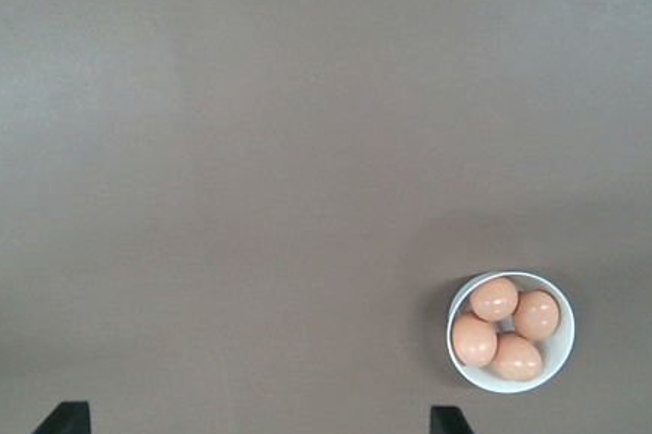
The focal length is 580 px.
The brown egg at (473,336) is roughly 39mm across.
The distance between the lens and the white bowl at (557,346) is 539mm.
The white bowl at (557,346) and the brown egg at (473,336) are 83mm apart.
